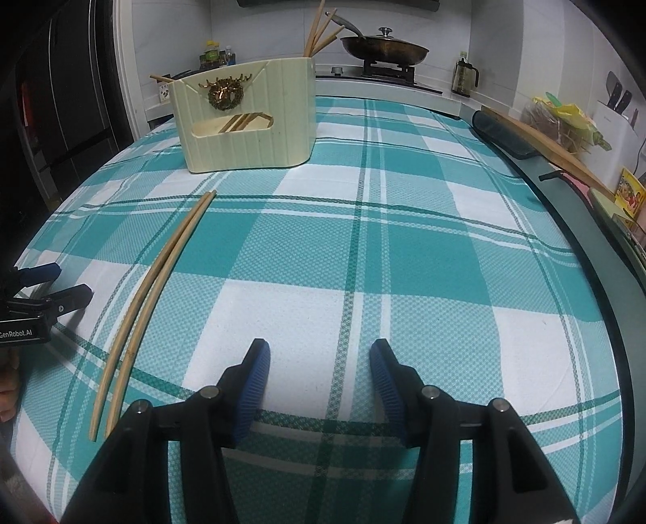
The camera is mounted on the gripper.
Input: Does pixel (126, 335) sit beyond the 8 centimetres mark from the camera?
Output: Yep
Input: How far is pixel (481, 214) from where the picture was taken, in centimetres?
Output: Maybe 20.5 centimetres.
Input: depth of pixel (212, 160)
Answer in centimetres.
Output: That's 24.8 centimetres.
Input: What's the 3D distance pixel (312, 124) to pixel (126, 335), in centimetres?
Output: About 29.6 centimetres apart.
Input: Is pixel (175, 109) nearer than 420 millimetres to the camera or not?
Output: Yep
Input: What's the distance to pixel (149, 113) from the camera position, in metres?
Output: Somewhere near 0.577 metres.
